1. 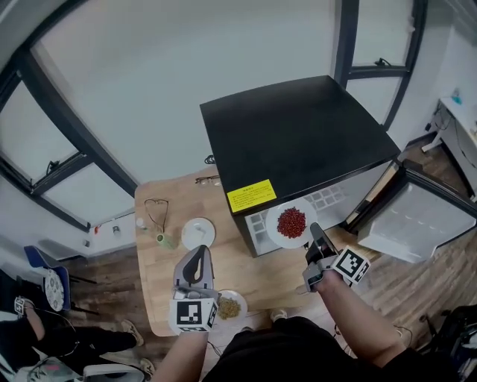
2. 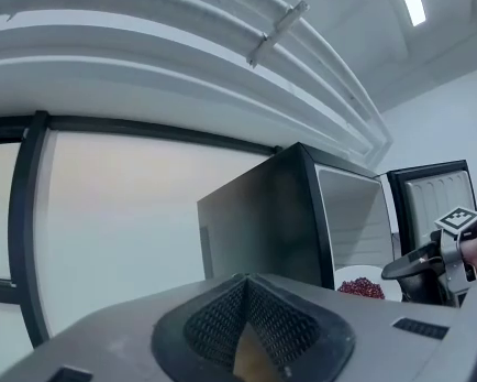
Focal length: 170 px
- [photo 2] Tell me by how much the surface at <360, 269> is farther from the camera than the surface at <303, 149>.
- Approx. 8.6 inches.
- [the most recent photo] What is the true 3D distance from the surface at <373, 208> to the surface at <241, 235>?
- Approx. 15.7 inches.
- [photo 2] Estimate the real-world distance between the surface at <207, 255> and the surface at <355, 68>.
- Approx. 118.5 inches.
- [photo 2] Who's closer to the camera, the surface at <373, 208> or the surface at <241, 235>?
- The surface at <241, 235>.
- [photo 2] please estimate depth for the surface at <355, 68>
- Approx. 70.6 inches.
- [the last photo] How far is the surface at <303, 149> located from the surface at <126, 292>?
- Approx. 36.7 inches.
